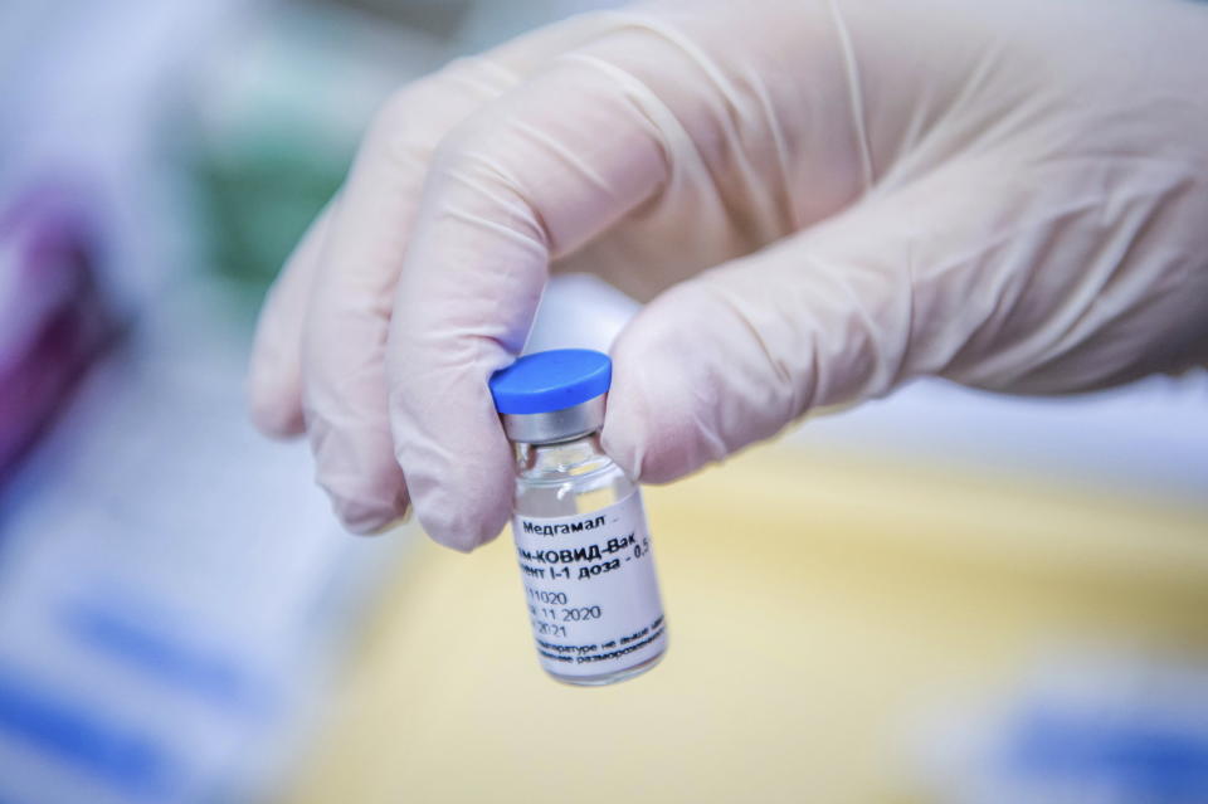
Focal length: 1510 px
1. How long would a straight line from the blue vial cap near x=551, y=380 to the vial neck near x=563, y=456 be?
1.6 centimetres
2. will need to grip the white label on vial near x=592, y=589, how wide is it
1.5 centimetres
3. Give an estimate of the overall length of the blue vial cap near x=551, y=380.
1.4 centimetres
4. gripper aperture needed for the vaccine vial near x=576, y=522?
1.5 centimetres
5. How long does the vial neck near x=563, y=456 measure from end to end?
1.1 centimetres
6. The vial neck near x=563, y=456 — depth?
18.4 centimetres
7. Find the distance between the white label on vial near x=592, y=589 and the camera.
17.3 centimetres
